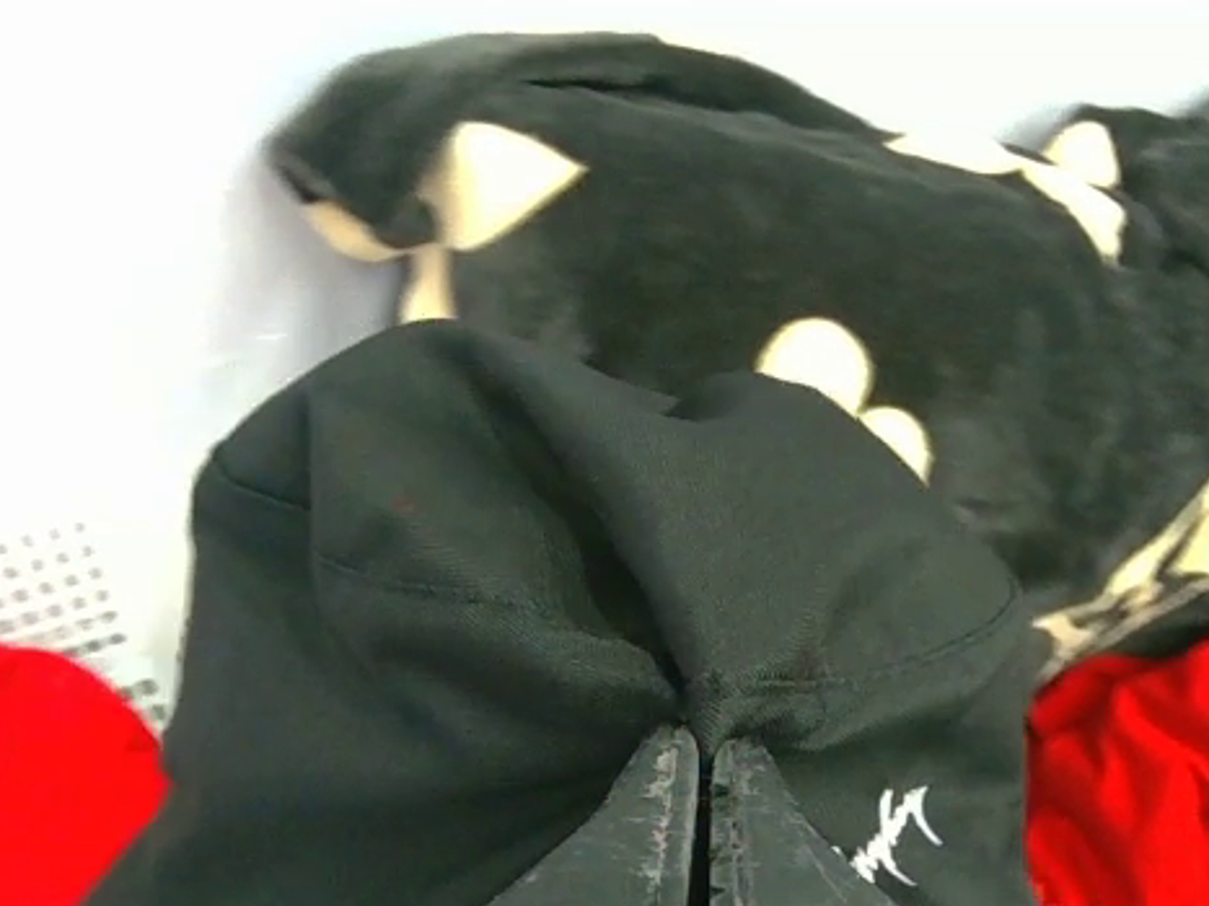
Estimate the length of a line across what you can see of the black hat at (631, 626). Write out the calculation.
Actual span ≈ 12.7 cm
Edges: (190, 626), (1026, 626)
Span in the image = 1026 - 190 = 836 px
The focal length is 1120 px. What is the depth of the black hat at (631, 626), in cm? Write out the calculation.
Distance = focal length * actual span / span in the image = 1120 * 12.7 / 836 = 17.0 cm
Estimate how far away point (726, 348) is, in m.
0.425
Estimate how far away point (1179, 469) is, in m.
0.536
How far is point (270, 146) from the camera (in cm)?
41.3
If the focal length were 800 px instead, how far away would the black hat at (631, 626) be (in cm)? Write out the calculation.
Distance = focal length * actual span / span in the image = 800 * 12.7 / 836 = 12.2 cm
